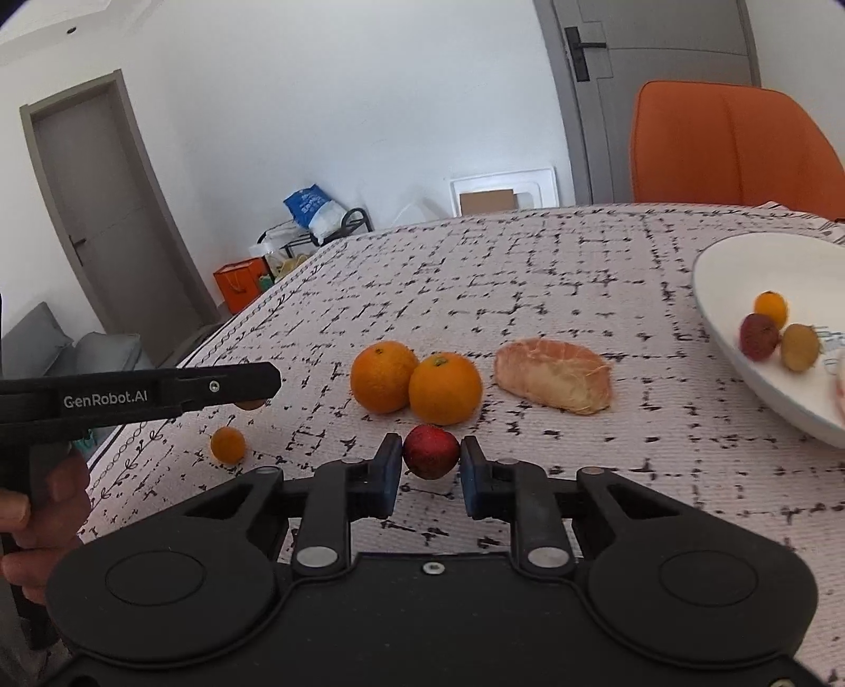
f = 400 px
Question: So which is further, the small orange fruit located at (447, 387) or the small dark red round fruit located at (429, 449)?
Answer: the small orange fruit

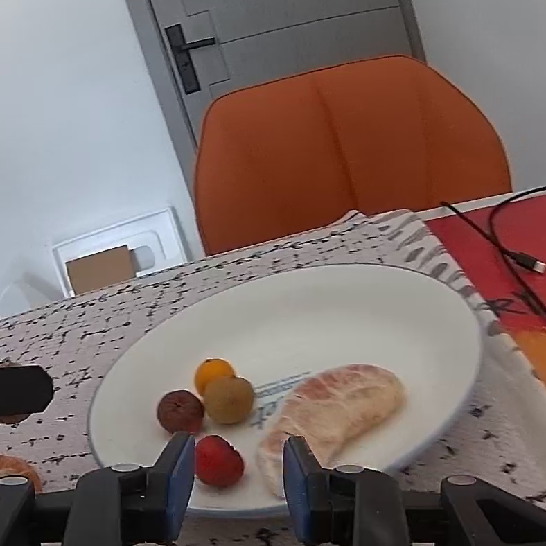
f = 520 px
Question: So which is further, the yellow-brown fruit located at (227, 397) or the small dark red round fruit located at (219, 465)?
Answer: the yellow-brown fruit

